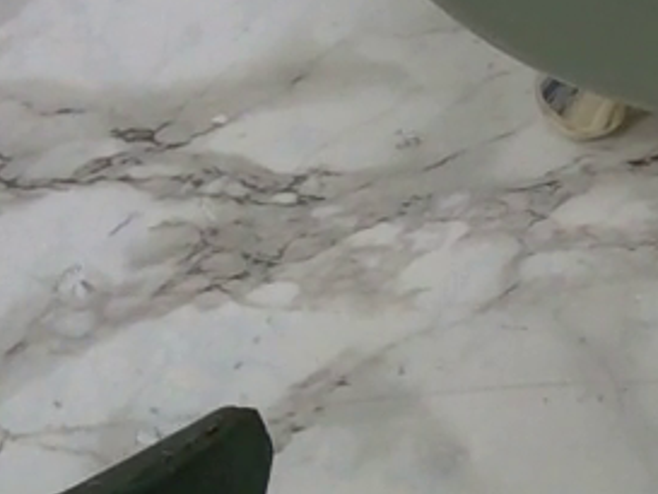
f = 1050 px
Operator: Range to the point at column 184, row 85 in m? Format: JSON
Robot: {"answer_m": 0.330}
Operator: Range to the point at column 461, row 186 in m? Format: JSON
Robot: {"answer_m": 0.282}
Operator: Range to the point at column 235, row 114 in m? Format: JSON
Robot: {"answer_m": 0.319}
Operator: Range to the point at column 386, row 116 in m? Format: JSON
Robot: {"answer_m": 0.301}
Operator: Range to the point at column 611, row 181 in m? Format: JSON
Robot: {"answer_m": 0.268}
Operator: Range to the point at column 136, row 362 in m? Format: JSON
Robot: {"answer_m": 0.290}
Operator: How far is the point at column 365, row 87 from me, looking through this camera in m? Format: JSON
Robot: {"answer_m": 0.308}
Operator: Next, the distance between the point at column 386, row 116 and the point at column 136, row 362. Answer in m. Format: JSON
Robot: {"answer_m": 0.093}
